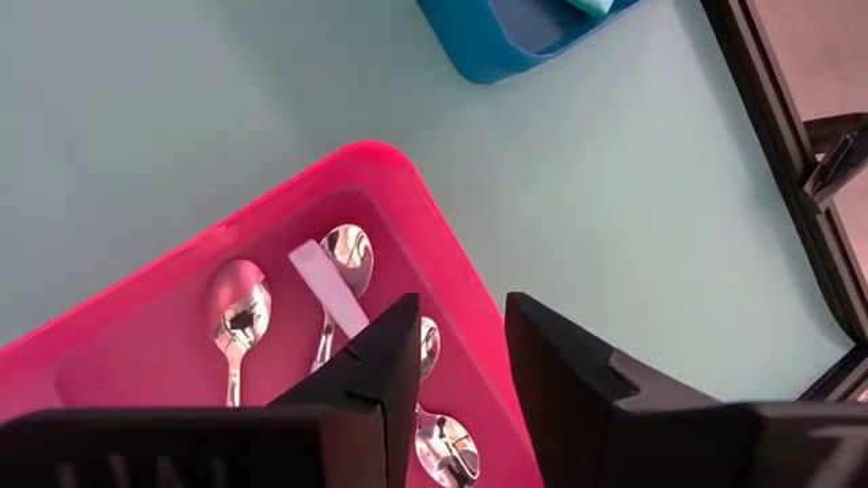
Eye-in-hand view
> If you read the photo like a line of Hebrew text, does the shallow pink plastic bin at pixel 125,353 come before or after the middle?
After
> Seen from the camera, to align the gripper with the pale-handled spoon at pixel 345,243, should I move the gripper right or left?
Left
